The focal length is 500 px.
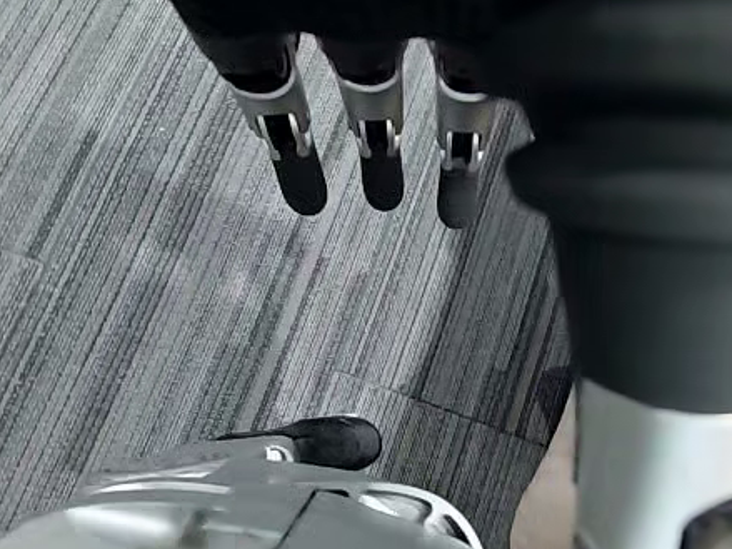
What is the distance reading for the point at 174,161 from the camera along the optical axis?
0.648 meters

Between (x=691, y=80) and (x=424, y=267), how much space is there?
0.609m

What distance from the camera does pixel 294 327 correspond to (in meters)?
0.617

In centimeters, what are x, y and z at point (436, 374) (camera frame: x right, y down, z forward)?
(8.9, 12.7, 62.2)

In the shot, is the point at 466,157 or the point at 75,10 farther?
the point at 75,10

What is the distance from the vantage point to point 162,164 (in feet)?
2.119

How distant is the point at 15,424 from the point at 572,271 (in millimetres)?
665

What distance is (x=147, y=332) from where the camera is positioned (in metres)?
0.598

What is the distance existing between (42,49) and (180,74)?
0.154 m

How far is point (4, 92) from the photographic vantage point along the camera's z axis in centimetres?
64.8

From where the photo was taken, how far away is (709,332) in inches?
1.97

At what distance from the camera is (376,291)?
638mm

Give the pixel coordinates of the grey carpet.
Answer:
[64, 257]

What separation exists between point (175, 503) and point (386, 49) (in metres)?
0.133

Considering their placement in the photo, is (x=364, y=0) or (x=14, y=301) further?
(x=14, y=301)

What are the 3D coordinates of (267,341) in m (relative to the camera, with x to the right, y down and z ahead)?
(-0.117, 0.081, 0.610)

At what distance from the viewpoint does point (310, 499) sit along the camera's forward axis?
135 millimetres

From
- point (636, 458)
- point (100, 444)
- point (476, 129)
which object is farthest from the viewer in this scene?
point (100, 444)
